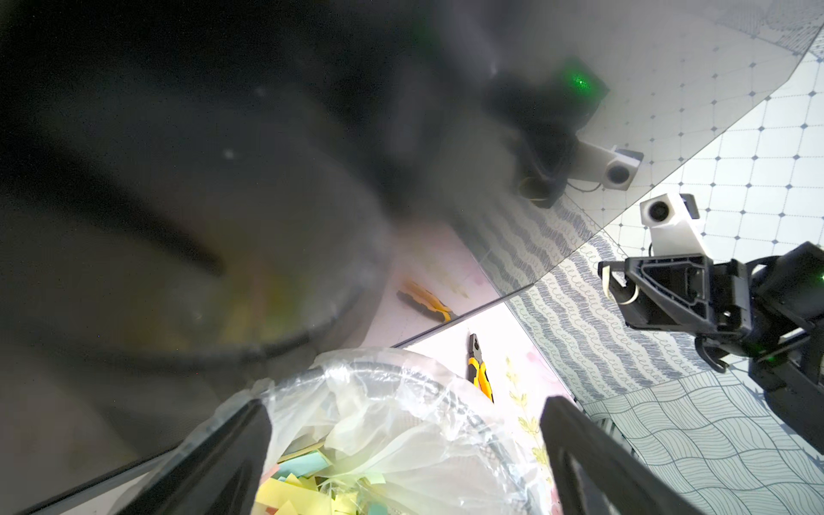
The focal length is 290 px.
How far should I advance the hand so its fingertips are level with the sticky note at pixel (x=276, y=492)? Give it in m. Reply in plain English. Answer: 0.067 m.
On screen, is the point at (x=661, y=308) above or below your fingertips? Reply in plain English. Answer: The point at (x=661, y=308) appears above the fingertips in the photo.
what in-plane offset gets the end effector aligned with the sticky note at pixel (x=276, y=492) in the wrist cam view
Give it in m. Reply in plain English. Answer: Move 0.109 m left and 0.189 m down to align with the sticky note at pixel (x=276, y=492).
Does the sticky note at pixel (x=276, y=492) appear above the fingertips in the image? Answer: No.
